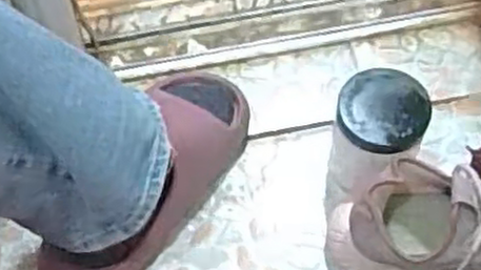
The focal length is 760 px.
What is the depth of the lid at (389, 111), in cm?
67.6
